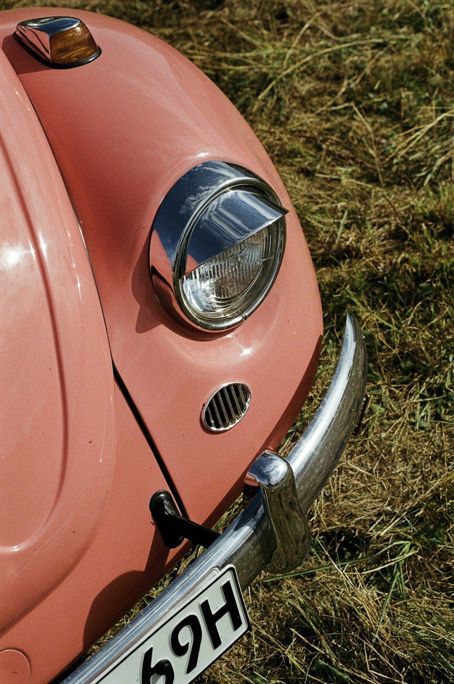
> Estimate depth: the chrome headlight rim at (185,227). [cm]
119.1 centimetres
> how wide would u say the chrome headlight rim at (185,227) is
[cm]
20.3 centimetres
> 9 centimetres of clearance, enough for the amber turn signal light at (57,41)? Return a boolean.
True
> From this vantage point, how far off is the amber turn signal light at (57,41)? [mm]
1284 millimetres
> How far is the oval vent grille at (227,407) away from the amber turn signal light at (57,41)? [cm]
51.9 centimetres
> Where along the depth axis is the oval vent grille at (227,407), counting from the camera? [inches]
49.4 inches
